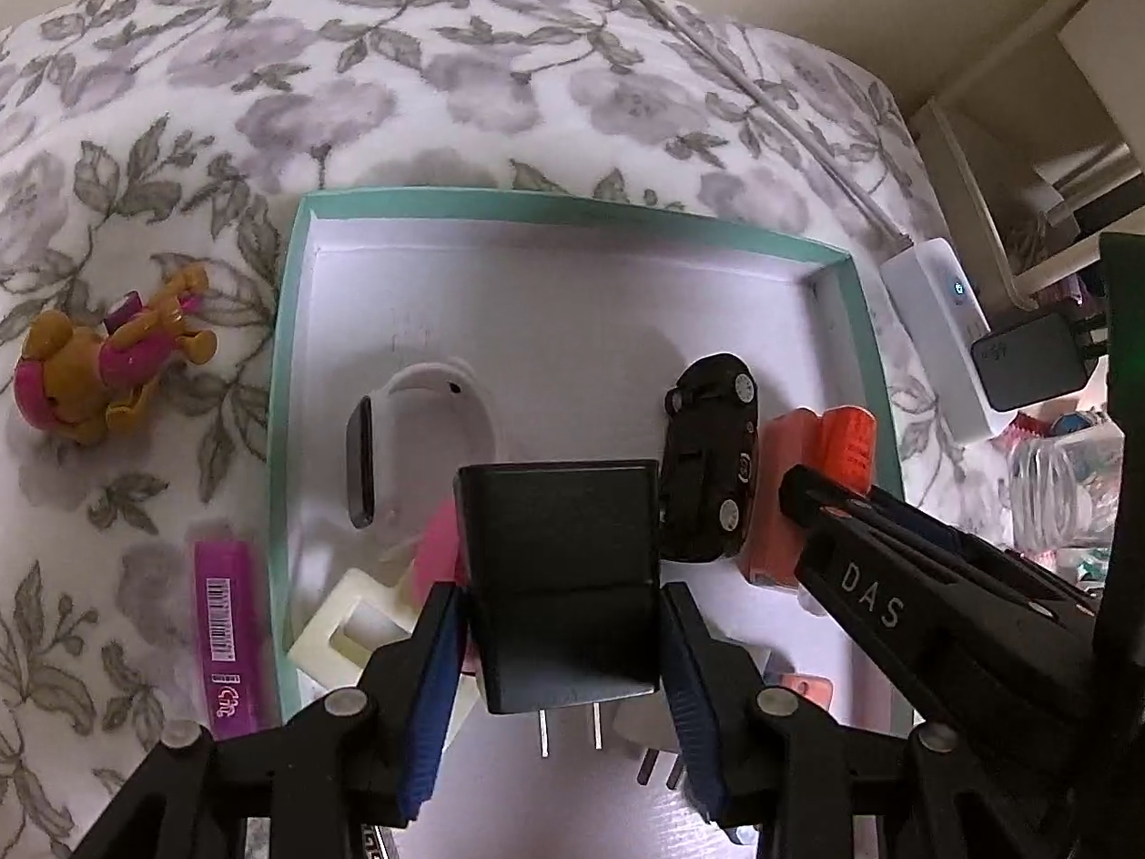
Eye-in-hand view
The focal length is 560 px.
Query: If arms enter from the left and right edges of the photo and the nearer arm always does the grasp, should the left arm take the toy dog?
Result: Yes.
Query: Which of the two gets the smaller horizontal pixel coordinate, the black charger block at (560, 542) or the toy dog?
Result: The toy dog.
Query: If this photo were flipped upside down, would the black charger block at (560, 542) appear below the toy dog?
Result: No.
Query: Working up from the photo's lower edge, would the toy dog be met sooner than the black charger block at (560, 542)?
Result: No.
